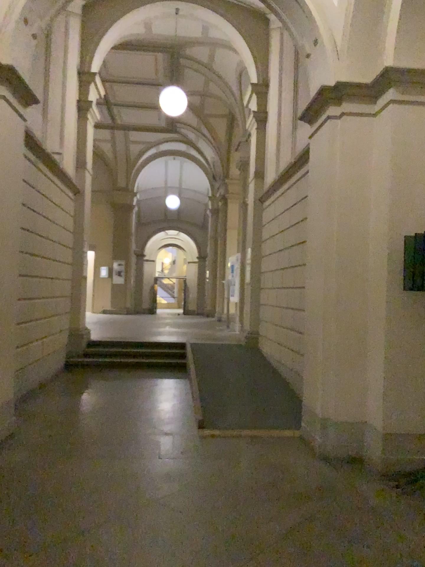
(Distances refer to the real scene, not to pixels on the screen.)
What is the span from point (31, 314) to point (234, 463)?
8.59 ft

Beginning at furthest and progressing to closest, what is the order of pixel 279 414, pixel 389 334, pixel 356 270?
pixel 279 414 > pixel 356 270 > pixel 389 334

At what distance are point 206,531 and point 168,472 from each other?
87 cm

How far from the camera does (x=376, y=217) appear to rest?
12.0ft

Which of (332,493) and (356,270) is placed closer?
(332,493)

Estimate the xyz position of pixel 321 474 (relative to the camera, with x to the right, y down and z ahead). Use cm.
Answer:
(81, 145, 350)

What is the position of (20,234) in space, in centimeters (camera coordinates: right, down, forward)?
(-177, -39, 436)

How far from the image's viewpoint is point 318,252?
4121 millimetres

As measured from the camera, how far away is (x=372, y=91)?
3771 millimetres

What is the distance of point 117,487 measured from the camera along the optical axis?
3150 mm

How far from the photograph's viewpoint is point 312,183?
426 centimetres

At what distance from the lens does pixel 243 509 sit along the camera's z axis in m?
2.91

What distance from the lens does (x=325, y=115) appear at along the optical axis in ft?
13.6

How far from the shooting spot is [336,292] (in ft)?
13.0

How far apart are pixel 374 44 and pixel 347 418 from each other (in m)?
3.07

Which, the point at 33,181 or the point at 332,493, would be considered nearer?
the point at 332,493

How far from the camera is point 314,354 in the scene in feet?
13.4

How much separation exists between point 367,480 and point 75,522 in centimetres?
204

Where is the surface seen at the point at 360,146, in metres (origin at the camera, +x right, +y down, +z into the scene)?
(1.21, -1.07, 3.85)

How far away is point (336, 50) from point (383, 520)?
3.57 meters

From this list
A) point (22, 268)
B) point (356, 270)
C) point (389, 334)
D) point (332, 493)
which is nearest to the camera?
point (332, 493)

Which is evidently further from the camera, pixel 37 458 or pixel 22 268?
pixel 22 268

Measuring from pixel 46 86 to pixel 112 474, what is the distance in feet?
12.4
